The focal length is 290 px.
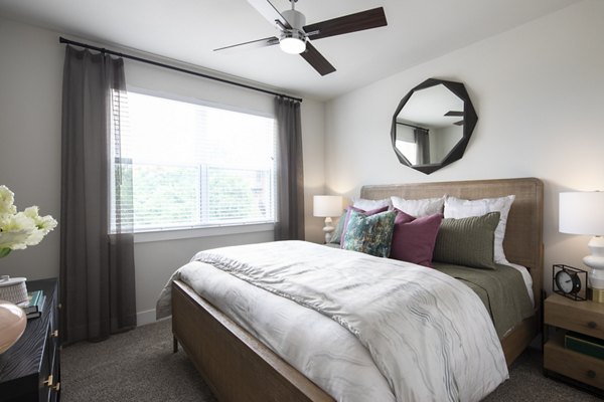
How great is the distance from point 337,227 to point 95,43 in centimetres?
289

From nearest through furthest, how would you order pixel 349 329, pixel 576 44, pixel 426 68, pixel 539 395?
pixel 349 329 < pixel 539 395 < pixel 576 44 < pixel 426 68

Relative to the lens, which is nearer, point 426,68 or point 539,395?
point 539,395

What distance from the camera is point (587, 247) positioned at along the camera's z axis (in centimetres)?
206

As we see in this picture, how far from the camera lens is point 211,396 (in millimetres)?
1786

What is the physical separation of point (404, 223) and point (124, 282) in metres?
2.54

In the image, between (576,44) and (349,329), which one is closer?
(349,329)

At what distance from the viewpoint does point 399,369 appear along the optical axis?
0.97 metres

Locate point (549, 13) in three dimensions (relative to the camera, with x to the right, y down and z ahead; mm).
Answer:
(1901, -1444, 2211)

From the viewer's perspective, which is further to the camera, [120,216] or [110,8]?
[120,216]

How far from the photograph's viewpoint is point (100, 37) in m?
2.53

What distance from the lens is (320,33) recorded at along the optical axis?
1.91 m

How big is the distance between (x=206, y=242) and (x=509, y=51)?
11.2ft

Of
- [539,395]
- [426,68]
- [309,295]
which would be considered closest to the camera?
[309,295]

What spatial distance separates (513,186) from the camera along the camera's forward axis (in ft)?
7.73

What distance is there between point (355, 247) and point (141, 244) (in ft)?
6.88

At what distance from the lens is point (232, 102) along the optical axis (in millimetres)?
3416

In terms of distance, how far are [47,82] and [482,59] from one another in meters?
3.78

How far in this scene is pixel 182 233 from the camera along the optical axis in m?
3.06

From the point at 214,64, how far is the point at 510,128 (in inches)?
114

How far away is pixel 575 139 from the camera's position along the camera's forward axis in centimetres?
212

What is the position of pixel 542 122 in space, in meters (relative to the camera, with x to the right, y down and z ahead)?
(1.89, -0.62, 2.27)

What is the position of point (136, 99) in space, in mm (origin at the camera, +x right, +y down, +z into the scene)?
(-1631, -997, 2832)
